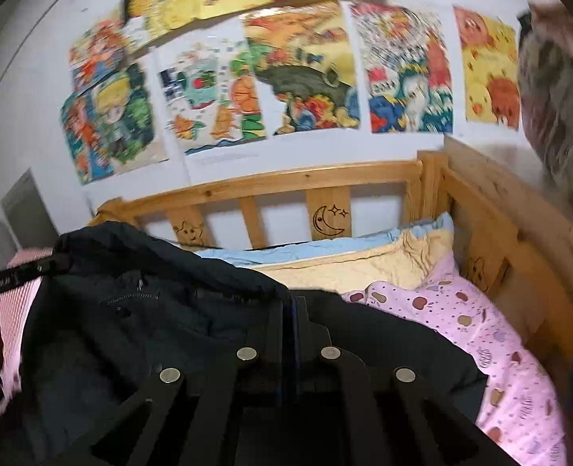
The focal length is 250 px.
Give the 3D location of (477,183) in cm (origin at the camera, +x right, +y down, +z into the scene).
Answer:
(39.9, -10.6, 39.3)

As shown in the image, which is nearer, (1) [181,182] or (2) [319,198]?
(2) [319,198]

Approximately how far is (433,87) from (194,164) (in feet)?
2.380

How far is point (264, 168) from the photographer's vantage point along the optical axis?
2.216ft

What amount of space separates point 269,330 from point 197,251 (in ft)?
2.377

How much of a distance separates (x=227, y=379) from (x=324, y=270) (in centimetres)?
53.3

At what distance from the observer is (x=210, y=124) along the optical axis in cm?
61.8

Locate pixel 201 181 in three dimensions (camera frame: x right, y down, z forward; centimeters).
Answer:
(-26.0, -15.9, 71.5)

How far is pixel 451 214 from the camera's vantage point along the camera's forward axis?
518mm

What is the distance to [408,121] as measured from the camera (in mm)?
554

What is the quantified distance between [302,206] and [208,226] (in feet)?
1.027

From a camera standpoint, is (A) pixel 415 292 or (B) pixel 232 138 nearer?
(A) pixel 415 292

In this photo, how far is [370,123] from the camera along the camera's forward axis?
57.6 cm

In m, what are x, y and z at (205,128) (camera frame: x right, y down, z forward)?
(-0.226, -0.296, 0.624)

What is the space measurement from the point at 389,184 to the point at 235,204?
0.441 metres

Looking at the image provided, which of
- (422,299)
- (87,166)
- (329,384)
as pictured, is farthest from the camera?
(87,166)

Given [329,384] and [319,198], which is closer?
[329,384]

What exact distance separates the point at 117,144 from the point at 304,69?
2.118 ft

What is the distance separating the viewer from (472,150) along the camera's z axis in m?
0.406

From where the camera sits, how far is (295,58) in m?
0.502

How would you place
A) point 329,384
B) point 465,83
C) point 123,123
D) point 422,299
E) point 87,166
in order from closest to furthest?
point 329,384
point 422,299
point 465,83
point 123,123
point 87,166

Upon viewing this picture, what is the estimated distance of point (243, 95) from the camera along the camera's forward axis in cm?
56.8

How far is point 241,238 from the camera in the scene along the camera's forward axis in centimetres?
78.0
